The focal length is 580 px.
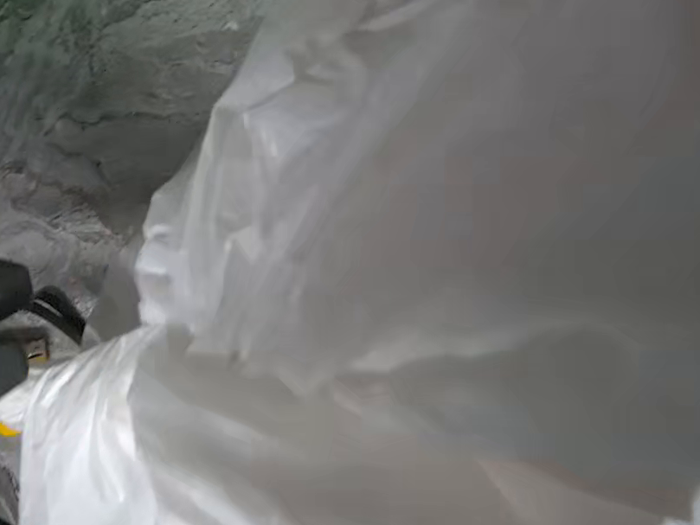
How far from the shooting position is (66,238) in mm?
326

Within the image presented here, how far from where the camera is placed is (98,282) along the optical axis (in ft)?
1.049

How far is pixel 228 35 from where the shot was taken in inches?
11.15

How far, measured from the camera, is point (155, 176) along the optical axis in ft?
0.991

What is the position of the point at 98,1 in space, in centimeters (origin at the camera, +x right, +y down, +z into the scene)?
(-14.1, -14.1, 30.7)

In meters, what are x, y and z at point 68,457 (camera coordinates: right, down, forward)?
(-0.074, 0.049, 0.141)

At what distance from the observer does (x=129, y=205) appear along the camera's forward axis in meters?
0.308

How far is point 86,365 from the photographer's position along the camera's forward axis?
0.148 metres

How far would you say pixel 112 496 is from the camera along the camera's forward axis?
137 millimetres

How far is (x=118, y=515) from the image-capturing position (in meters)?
0.137

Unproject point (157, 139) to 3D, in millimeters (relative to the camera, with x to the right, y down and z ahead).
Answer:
(-104, -63, 300)

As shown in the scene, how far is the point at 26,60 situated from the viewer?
1.075ft
